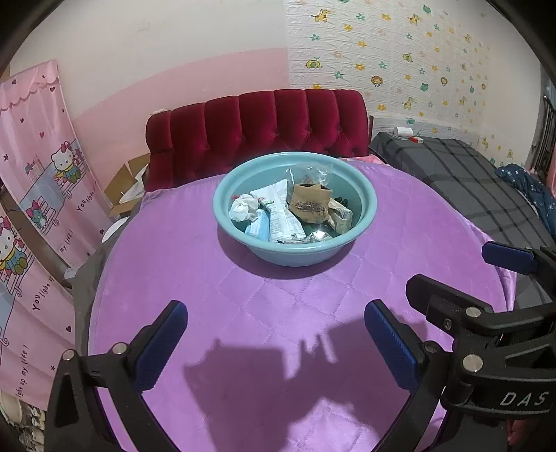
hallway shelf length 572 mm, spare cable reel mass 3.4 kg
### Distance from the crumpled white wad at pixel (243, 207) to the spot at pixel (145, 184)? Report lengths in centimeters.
87.0 centimeters

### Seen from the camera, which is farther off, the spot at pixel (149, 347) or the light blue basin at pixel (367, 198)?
the light blue basin at pixel (367, 198)

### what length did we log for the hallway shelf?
572 mm

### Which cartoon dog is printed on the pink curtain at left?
It's not a dog, the curtain has Hello Kitty, a cartoon cat, on it.

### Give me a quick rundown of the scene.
A bedroom seen from above a bed with a purple cover and a dark red padded headboard, with a round tub of mixed packets and bags sitting on it. Pink cartoon curtains hang on the left, and a dark striped surface is on the right by a wall with star stickers. Black gripper parts show along the bottom and right edges.

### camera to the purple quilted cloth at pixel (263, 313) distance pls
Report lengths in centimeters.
30.2 centimeters

